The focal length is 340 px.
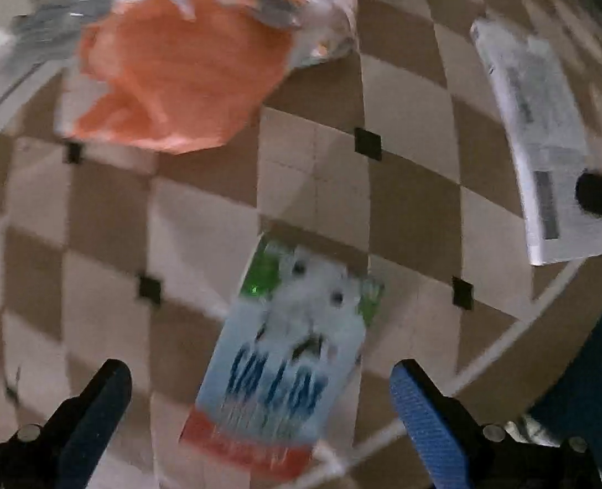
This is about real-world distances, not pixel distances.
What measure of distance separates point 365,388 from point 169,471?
0.427ft

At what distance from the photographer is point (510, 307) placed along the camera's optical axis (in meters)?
0.187

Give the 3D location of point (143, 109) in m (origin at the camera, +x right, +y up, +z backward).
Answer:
(-0.071, 0.065, -0.137)

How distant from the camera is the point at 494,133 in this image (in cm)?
19.6

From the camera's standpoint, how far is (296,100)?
0.186m

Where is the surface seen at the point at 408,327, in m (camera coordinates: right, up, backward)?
(0.061, -0.046, -0.180)

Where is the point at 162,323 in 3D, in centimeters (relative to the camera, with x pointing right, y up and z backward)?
(-7.4, -4.2, -16.9)

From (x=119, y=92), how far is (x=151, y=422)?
184 millimetres

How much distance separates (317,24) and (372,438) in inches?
9.18

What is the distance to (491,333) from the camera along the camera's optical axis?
18.5 cm

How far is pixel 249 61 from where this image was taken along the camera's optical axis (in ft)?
0.465

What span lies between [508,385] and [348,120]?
0.199 metres

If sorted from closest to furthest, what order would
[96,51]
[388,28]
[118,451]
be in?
[96,51], [118,451], [388,28]

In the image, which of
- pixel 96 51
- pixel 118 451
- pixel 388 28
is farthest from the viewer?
pixel 388 28

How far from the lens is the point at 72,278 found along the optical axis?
0.166 meters

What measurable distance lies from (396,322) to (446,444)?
0.355ft

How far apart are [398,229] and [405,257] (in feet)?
0.052

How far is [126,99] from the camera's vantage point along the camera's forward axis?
0.451ft

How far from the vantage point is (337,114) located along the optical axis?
0.187 meters

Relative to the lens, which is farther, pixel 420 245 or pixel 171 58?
pixel 420 245

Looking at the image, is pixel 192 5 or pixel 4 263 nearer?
pixel 192 5

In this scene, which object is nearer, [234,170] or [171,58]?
[171,58]

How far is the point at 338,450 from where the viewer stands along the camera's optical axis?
0.172 metres
